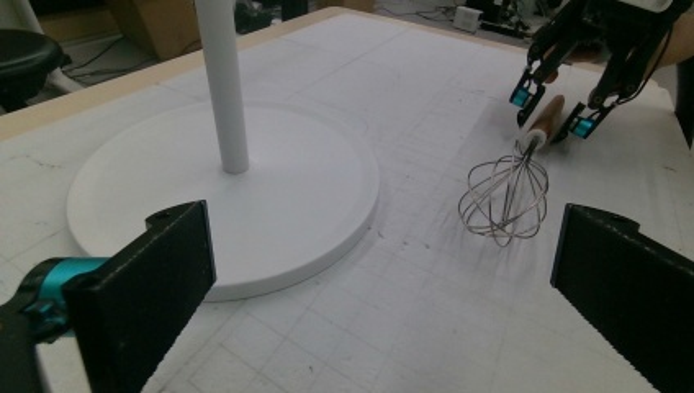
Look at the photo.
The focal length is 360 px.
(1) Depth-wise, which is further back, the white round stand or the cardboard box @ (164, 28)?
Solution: cardboard box
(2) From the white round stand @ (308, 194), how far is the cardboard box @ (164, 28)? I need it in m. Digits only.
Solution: 2.076
